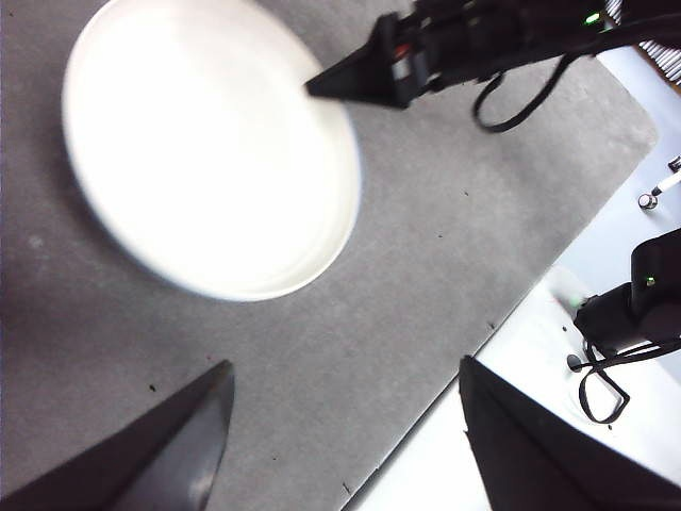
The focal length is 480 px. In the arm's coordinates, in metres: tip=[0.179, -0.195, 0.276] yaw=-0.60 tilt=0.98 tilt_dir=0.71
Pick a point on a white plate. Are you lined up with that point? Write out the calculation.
White plate: pixel (208, 144)
Where the gripper would land if lowered vertically: (213, 495)
Gap right in the picture ≈ -0.048 m
Gap up in the picture ≈ 0.208 m
Picture right, in the arm's axes = (cos(yaw), sin(yaw)) = (cos(-0.60), sin(-0.60)) = (0.825, -0.565)
Picture up, in the arm's axes = (-sin(yaw), cos(yaw)) = (0.565, 0.825)
Move = gap right · picture right + gap up · picture up = -0.048 · (0.825, -0.565) + 0.208 · (0.565, 0.825) = (0.078, 0.199) m
Goal = tip + move = (0.179, -0.195) + (0.078, 0.199) = (0.257, 0.004) m
Length of the move = √(0.078² + 0.199²) = 0.214 m
Lined up (within 0.02 m)? 0.214 ≥ 0.02, so no
